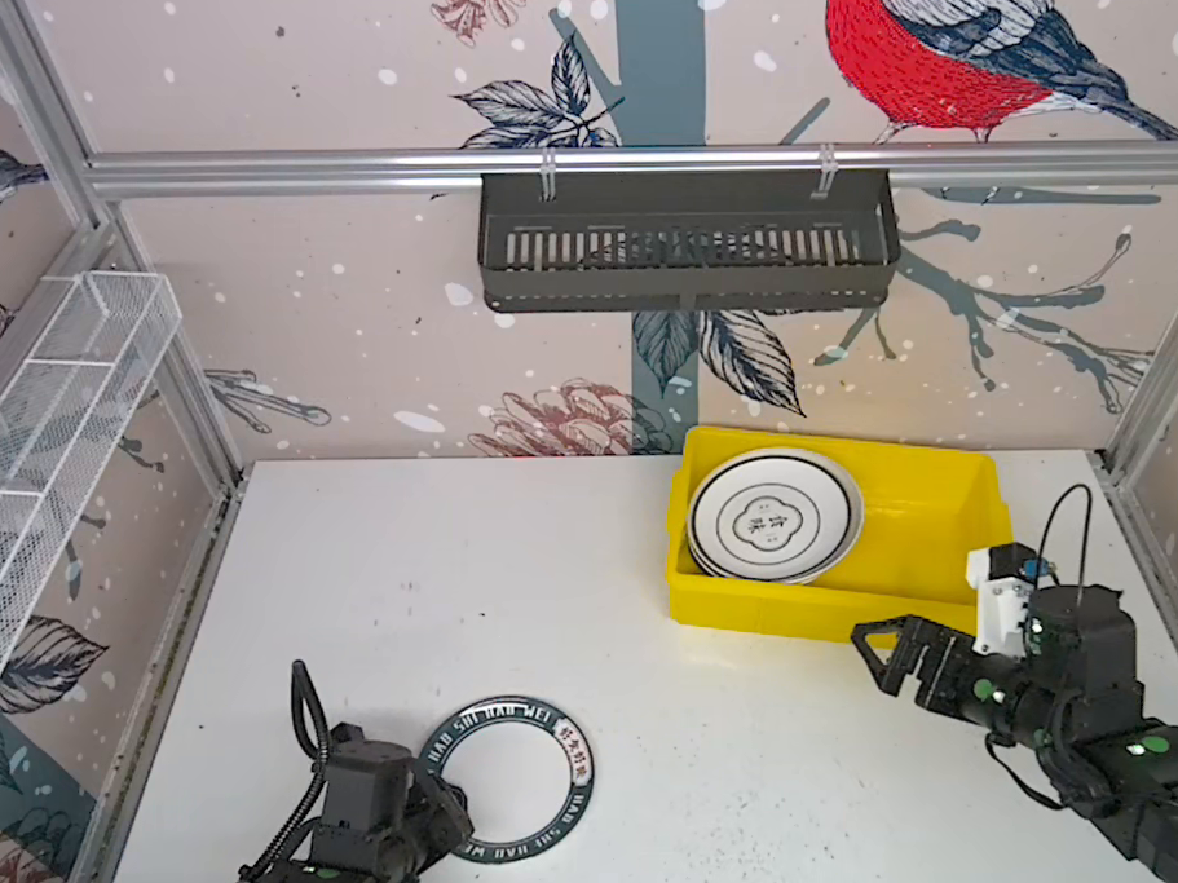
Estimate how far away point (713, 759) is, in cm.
97.6
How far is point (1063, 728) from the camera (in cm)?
63.1
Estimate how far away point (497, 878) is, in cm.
89.1
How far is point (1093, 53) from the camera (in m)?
0.912
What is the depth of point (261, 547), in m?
1.183
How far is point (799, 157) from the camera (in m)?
0.963
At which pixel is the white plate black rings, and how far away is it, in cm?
(764, 517), 110.6 cm
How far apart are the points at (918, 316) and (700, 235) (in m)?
0.283
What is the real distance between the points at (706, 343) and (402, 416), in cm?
41.1
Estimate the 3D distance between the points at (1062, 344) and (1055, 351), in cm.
1.3
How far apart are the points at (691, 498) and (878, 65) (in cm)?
48.9
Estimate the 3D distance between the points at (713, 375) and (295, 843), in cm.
76.4
